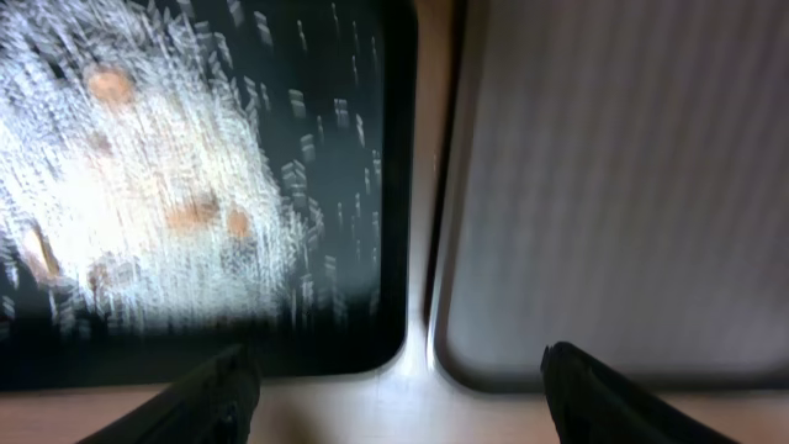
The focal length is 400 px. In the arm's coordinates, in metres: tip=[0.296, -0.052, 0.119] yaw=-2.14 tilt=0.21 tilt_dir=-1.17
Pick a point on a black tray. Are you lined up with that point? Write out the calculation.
Black tray: pixel (305, 345)
Going straight down, the gripper lands at: (367, 219)
Error right in the image ≈ -0.036 m
Error up in the image ≈ -0.068 m
Image right, in the arm's axes = (cos(yaw), sin(yaw)) = (cos(-2.14), sin(-2.14)) = (-0.539, -0.842)
Image up, in the arm's axes = (-sin(yaw), cos(yaw)) = (0.842, -0.539)
Move = error right * image right + error up * image up = -0.036 * (-0.539, -0.842) + (-0.068) * (0.842, -0.539) = (-0.038, 0.067) m
Target = tip + move = (0.296, -0.052) + (-0.038, 0.067) = (0.258, 0.015) m
Distance to move = sqrt((-0.038)^2 + 0.067^2) = 0.077 m
Lined up (within 0.02 m)? 0.077 >= 0.02, so no
